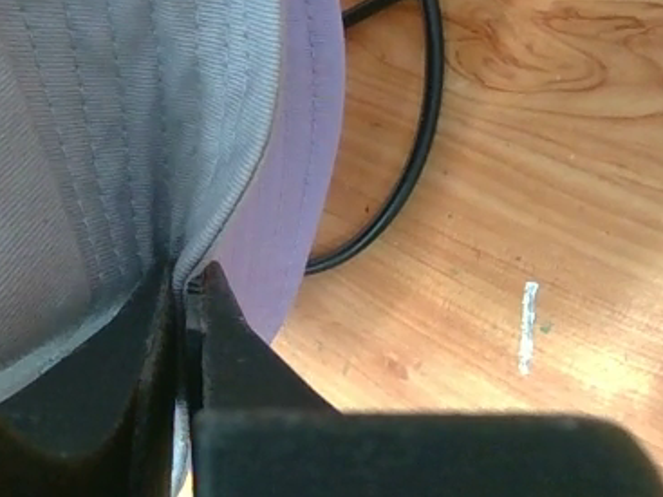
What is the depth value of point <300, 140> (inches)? about 6 in
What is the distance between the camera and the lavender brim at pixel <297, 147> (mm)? about 147 mm
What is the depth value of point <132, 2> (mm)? about 135 mm
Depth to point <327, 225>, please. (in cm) about 26 cm
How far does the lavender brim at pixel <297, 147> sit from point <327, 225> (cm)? about 11 cm
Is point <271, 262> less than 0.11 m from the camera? no
